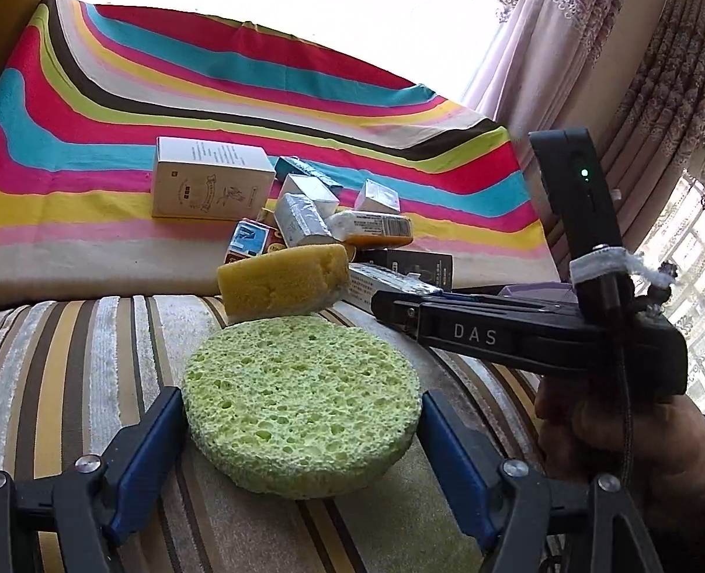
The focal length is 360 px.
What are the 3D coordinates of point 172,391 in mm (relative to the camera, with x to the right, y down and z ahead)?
(-56, 33, 100)

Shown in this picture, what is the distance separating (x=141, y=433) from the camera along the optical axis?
78mm

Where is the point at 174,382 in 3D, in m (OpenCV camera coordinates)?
(-0.066, 0.037, 0.121)

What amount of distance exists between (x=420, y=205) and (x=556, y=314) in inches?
15.54

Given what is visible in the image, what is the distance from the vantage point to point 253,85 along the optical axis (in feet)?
2.014

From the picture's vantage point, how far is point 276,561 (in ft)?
0.265

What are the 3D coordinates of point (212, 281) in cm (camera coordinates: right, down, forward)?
(-9.4, -0.4, 23.1)

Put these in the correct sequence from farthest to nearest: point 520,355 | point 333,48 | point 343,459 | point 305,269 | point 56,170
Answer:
point 333,48
point 56,170
point 305,269
point 520,355
point 343,459

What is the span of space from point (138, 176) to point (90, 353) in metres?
0.226

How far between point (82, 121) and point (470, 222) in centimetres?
56.5

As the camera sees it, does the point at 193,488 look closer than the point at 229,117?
Yes

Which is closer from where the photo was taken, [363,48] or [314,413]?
[314,413]

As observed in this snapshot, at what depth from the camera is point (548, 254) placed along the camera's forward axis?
0.607 m

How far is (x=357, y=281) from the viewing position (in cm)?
22.2

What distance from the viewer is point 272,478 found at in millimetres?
80

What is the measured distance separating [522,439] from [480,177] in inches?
24.00

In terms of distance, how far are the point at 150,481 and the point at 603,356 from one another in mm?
146

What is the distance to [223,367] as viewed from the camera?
107 millimetres

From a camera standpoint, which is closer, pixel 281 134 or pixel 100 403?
pixel 100 403

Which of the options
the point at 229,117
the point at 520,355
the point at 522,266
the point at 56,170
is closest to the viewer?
the point at 520,355

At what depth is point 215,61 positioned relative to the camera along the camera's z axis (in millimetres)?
556

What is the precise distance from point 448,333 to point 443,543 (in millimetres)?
83

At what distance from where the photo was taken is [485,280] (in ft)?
1.376
